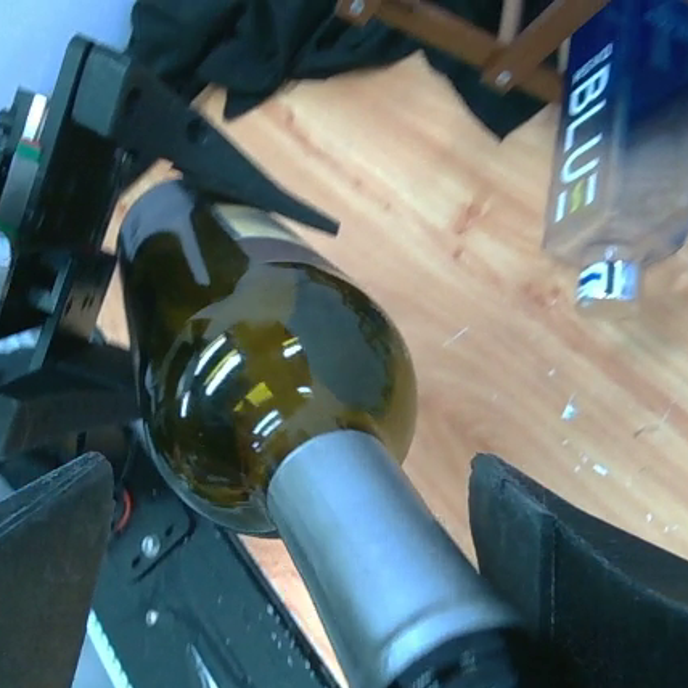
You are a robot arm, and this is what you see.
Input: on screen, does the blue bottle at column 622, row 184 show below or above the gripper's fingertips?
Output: Above.
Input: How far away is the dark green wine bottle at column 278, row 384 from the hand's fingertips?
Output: Around 1.9 cm.
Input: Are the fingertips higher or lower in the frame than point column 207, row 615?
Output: Higher.
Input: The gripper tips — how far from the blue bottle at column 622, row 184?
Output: Around 30.3 cm.
